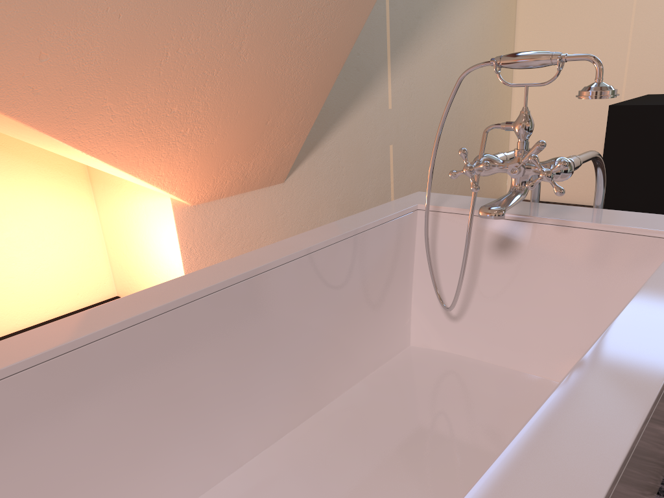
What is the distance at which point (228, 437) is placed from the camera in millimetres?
1112

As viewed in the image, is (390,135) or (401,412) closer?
(401,412)

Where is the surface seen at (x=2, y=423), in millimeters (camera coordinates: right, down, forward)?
(-449, 206, 782)

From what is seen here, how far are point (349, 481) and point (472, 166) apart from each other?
2.18 ft

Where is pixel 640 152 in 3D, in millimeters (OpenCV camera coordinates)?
(1490, -575, 2772)

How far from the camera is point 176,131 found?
1776 millimetres

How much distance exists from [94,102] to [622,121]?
2.42 m

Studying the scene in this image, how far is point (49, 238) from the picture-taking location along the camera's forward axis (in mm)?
2318

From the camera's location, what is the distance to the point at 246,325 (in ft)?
3.64

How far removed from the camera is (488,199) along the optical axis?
1.54 m

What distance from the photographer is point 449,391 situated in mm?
1336

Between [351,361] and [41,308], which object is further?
[41,308]

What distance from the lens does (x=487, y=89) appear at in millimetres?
3874

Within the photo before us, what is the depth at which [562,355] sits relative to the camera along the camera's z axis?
52.8 inches

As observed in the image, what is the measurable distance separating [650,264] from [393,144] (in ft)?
6.77

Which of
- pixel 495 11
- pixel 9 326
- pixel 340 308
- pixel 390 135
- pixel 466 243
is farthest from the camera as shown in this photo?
pixel 495 11

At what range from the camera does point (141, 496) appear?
977mm

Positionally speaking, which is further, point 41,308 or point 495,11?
point 495,11

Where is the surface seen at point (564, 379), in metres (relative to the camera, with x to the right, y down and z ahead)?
(0.27, 0.12, 0.66)

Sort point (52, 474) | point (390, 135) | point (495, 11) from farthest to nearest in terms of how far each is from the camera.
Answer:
point (495, 11), point (390, 135), point (52, 474)

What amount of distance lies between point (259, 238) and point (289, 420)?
135cm

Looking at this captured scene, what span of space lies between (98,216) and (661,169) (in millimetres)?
2598

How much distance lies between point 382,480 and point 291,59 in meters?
1.39
